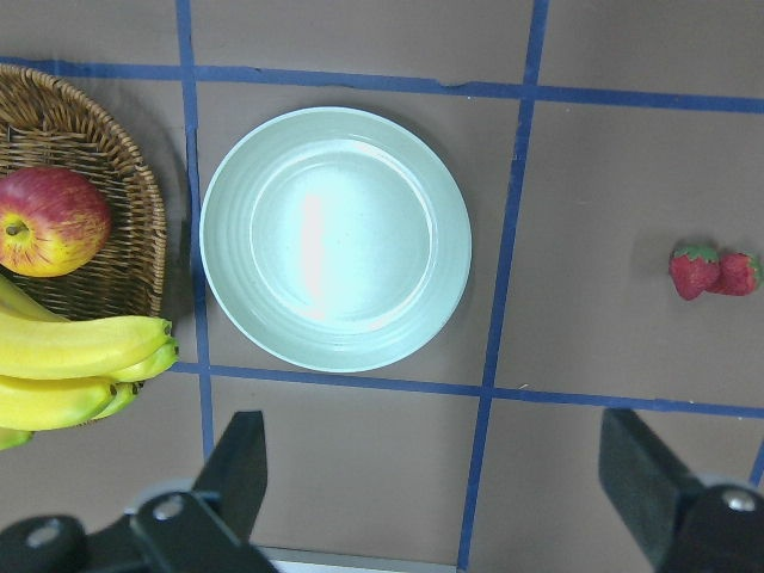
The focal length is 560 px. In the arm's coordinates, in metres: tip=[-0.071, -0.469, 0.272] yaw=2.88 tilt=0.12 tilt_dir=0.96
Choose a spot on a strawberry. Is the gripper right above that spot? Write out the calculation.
Strawberry: at (694, 267)
Going straight down, the gripper lands at: (430, 223)
Gap right in the picture ≈ 0.185 m
Gap up in the picture ≈ -0.030 m
Picture right, in the arm's axes = (cos(yaw), sin(yaw)) = (cos(2.88), sin(2.88)) = (-0.966, 0.259)
Picture up, in the arm's axes = (-sin(yaw), cos(yaw)) = (-0.259, -0.966)
Move = gap right · picture right + gap up · picture up = 0.185 · (-0.966, 0.259) + (-0.030) · (-0.259, -0.966) = (-0.171, 0.077) m
Target = tip + move = (-0.071, -0.469) + (-0.171, 0.077) = (-0.242, -0.392) m
Length of the move = √((-0.171)² + 0.077²) = 0.188 m
Lined up (within 0.02 m)? 0.188 ≥ 0.02, so no
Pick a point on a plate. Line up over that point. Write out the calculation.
Plate: at (336, 238)
Going straight down, the gripper lands at: (430, 223)
Gap right in the picture ≈ -0.071 m
Gap up in the picture ≈ -0.011 m
Picture right, in the arm's axes = (cos(yaw), sin(yaw)) = (cos(2.88), sin(2.88)) = (-0.966, 0.259)
Picture up, in the arm's axes = (-sin(yaw), cos(yaw)) = (-0.259, -0.966)
Move = gap right · picture right + gap up · picture up = -0.071 · (-0.966, 0.259) + (-0.011) · (-0.259, -0.966) = (0.071, -0.008) m
Target = tip + move = (-0.071, -0.469) + (0.071, -0.008) = (0.000, -0.477) m
Length of the move = √(0.071² + (-0.008)²) = 0.071 m
Lined up before the move (within 0.02 m)? 0.071 ≥ 0.02, so no
